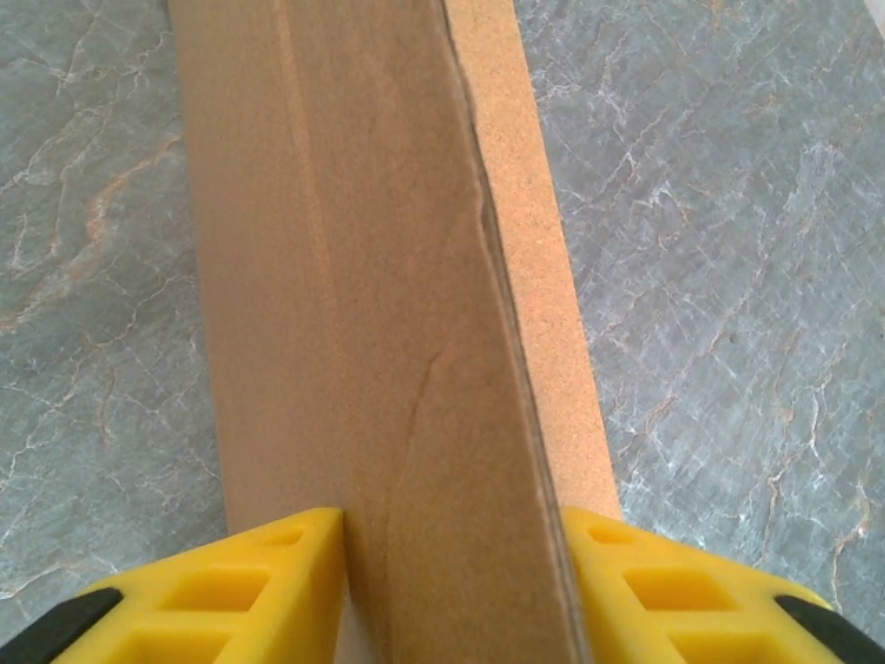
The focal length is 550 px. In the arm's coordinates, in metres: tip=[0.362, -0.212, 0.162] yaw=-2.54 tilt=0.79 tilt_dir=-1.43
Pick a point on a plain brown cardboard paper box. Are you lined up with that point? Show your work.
Plain brown cardboard paper box: pixel (401, 381)
Spot straight below the gripper: (442, 534)
Error right in the picture ≈ -0.010 m
Error up in the picture ≈ 0.025 m
Picture right, in the arm's axes = (cos(yaw), sin(yaw)) = (cos(-2.54), sin(-2.54)) = (-0.824, -0.566)
Picture up, in the arm's axes = (-sin(yaw), cos(yaw)) = (0.566, -0.824)
Move = error right × picture right + error up × picture up = -0.010 × (-0.824, -0.566) + 0.025 × (0.566, -0.824) = (0.022, -0.015) m
Goal = tip + move = (0.362, -0.212) + (0.022, -0.015) = (0.384, -0.227) m
Length of the move = √(0.022² + (-0.015)²) = 0.027 m
Lined up (within 0.02 m)? 0.027 ≥ 0.02, so no
